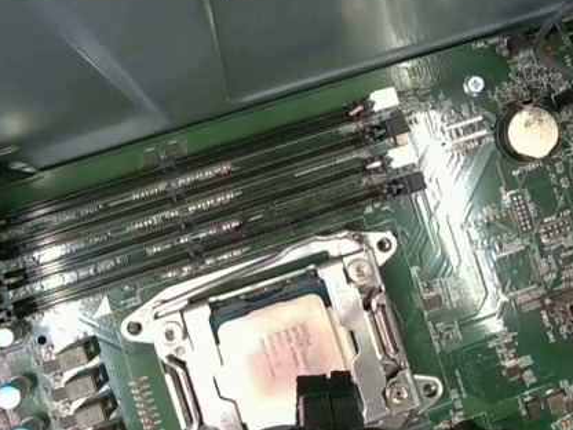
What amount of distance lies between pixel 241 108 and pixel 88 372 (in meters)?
0.107

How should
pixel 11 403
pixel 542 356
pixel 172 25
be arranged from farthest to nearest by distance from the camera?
pixel 542 356 > pixel 11 403 > pixel 172 25

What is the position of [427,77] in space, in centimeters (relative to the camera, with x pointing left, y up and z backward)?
(-5.3, 5.2, -20.3)

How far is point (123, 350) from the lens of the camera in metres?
0.197

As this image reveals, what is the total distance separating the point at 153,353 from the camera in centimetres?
19.7

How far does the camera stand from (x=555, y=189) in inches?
8.17

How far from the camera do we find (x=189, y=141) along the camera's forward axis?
197mm

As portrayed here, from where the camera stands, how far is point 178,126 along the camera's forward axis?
0.196m

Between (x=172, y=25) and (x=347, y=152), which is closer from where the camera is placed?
(x=172, y=25)

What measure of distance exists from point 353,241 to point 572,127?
9.8 cm

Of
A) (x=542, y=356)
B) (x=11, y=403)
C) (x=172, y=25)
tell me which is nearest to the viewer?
(x=172, y=25)

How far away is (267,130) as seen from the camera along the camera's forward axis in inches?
7.75

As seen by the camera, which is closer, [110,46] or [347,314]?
[110,46]

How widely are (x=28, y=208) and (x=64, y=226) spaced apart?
1.4 centimetres

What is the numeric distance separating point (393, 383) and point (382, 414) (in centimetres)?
1.1

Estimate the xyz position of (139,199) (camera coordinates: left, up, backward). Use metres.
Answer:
(0.052, 0.006, -0.195)

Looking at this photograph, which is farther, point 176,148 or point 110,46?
point 176,148

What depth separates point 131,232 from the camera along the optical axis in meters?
0.195

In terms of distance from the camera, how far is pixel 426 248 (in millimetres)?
204

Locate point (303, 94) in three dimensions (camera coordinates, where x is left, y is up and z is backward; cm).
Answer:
(-0.6, 4.4, -19.8)

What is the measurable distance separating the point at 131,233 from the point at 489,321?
0.136 m

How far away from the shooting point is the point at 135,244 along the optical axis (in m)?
0.195

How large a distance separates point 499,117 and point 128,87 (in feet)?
0.456
